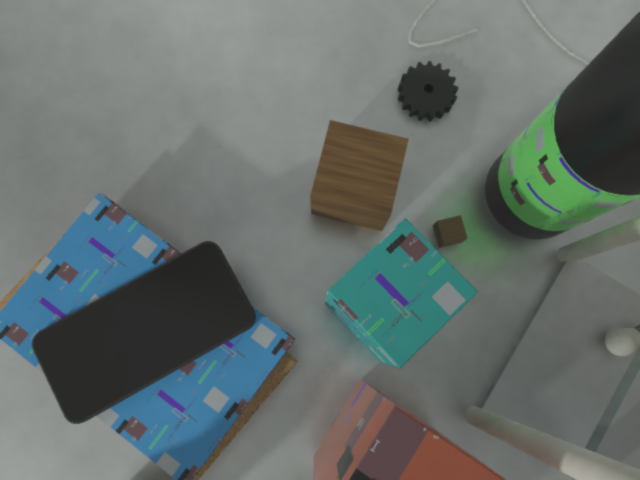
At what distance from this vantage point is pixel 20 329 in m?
0.437

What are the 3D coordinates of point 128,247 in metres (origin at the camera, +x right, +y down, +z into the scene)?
(-0.147, 0.006, 0.448)

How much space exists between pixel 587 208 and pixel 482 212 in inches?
4.92

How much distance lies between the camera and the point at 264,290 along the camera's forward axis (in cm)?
50.8

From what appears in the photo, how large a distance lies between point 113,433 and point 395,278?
0.279 m

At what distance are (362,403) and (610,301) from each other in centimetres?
25.0

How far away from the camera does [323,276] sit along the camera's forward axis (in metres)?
0.510

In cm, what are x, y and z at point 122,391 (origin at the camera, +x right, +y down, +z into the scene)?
(-14.2, 10.9, 42.1)

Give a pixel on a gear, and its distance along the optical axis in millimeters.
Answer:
(432, 83), 529 millimeters

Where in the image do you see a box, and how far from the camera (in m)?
(399, 295), 0.383 m

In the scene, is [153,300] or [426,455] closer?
[426,455]

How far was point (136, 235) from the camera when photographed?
1.476ft

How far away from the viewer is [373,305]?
1.252 feet

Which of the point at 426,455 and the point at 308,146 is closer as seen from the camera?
the point at 426,455

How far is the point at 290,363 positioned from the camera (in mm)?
455

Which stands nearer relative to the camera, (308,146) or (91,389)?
(91,389)

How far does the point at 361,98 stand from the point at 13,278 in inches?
13.69

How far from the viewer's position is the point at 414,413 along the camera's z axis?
49.0 centimetres

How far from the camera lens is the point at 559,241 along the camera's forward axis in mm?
517
